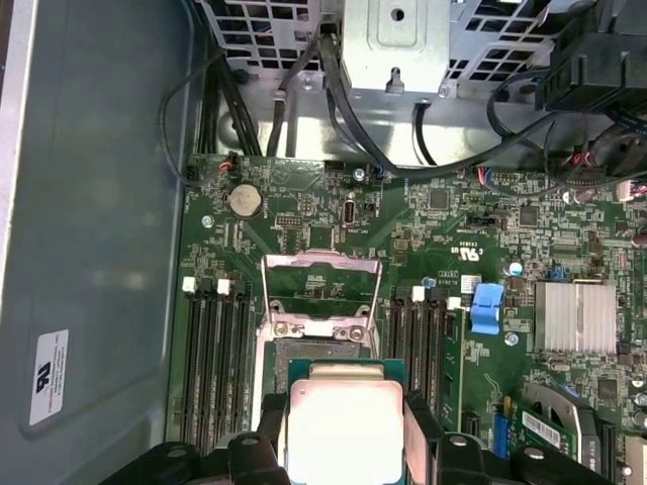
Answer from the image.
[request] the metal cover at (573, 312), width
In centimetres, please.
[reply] about 4.6 cm
